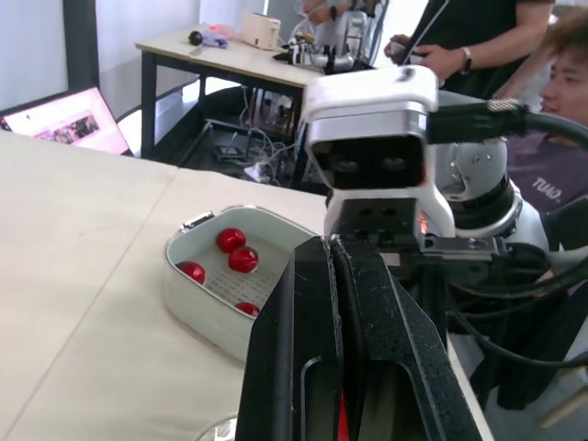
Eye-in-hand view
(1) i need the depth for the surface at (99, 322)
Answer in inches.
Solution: 13.1
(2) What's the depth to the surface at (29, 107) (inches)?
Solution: 29.6
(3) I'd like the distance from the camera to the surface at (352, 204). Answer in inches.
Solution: 6.2
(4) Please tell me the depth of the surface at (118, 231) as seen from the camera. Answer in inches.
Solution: 17.4
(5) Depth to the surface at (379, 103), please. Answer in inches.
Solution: 4.7
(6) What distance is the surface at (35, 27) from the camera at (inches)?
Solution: 37.1
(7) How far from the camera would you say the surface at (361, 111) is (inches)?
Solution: 4.8
